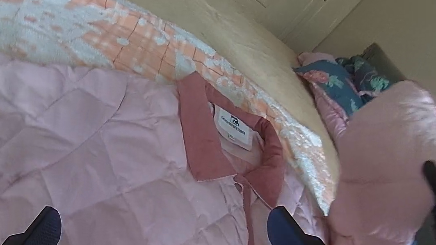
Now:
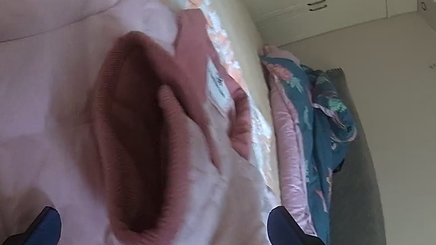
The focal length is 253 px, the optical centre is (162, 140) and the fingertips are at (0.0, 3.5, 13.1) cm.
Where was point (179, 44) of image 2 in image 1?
[181, 113]
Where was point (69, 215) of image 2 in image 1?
out of view
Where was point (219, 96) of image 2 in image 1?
[240, 135]
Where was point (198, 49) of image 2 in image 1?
[200, 110]
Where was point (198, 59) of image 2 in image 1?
[201, 118]
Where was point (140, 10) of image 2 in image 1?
[139, 102]
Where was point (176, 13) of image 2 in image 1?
[176, 84]
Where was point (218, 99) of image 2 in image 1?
[240, 137]
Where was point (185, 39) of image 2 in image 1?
[185, 106]
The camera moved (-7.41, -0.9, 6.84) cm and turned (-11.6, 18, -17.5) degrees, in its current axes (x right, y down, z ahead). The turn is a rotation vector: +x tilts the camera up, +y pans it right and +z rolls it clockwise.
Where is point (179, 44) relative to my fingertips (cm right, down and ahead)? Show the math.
Match in image 1: (181, 113)
Lens distortion: small
Corrected for the turn = (181, 113) rotated by (11.6, -18, 17.5) degrees = (117, 53)
Shift in x = 117 − 179 = -62 px
Pixels from centre = 117 − 162 = -45 px
Depth = (focal length × move right − pixels from centre × move ahead) / shift = (253 × (-7.41) − (-45) × 6.84) / (-62) = (-1874.73 − (-307.8)) / (-62) = -1566.93 / (-62) = 25.3 cm
Right of the camera ≈ 1.8 cm
Down from the camera ≈ -10.1 cm
From the fingertips = (right, down, depth) − fingertips = (1.8, -10.1, 25.3) − (0.0, 3.5, 13.1) = (1.8, -13.6, 12.2) cm
Would the fingertips close on that exact spot? no
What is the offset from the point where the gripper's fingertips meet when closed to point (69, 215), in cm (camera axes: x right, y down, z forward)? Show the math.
Match in image 1: out of view, so can't triangulate
Depth ≈ 11.7 cm
Right of the camera ≈ -4.7 cm
Down from the camera ≈ 3.8 cm
From the fingertips = (right, down, depth) − fingertips = (-4.7, 3.8, 11.7) − (0.0, 3.5, 13.1) = (-4.7, 0.3, -1.4) cm
Would the fingertips close on that exact spot? maybe
